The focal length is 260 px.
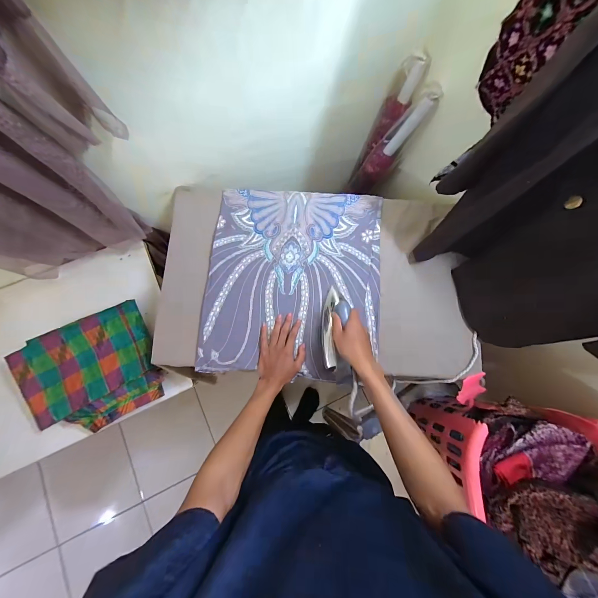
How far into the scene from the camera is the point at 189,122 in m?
0.59

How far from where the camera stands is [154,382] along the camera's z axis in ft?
2.21

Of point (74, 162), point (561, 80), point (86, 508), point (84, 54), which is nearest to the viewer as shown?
point (561, 80)

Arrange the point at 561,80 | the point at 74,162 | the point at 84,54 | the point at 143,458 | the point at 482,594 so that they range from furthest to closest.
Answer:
the point at 143,458
the point at 74,162
the point at 84,54
the point at 561,80
the point at 482,594

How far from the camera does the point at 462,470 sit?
0.58m

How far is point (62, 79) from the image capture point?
40.9 centimetres

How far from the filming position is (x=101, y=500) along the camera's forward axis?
150.5 cm

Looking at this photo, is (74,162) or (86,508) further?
(86,508)

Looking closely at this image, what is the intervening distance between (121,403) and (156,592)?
1.821 ft

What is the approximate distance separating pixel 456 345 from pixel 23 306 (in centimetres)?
132.9

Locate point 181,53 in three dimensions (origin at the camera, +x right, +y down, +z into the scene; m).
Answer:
(-0.218, -0.456, 0.488)

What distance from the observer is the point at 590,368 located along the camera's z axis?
2.243ft

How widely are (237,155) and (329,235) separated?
0.34 metres

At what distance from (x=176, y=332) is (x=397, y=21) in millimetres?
894

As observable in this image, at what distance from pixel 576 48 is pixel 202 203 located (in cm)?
71.4

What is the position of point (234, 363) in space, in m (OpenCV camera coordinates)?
(-0.147, 0.148, 0.599)

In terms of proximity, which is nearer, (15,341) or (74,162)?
(74,162)

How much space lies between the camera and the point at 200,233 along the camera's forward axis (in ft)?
2.28

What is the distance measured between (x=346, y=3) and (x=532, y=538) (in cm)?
118.4

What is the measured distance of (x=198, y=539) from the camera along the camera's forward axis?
275 mm

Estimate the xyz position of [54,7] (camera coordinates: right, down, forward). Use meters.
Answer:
(-0.306, -0.363, 0.329)

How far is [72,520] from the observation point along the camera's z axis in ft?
4.52

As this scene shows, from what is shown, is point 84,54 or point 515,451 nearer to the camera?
point 84,54
